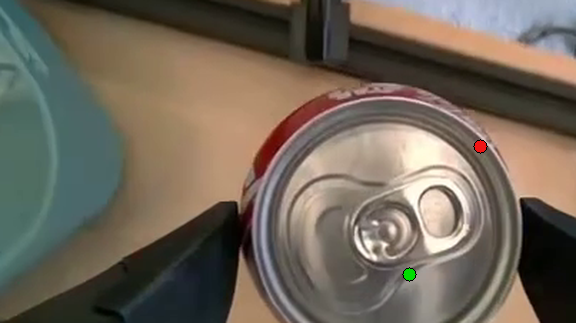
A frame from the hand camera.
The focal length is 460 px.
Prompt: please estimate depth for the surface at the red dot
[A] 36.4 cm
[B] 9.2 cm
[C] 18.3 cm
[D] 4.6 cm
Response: B

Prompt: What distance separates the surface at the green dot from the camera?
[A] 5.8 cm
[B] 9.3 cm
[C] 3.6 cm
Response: B

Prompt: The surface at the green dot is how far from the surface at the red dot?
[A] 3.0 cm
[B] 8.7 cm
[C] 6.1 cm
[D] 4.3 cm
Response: A

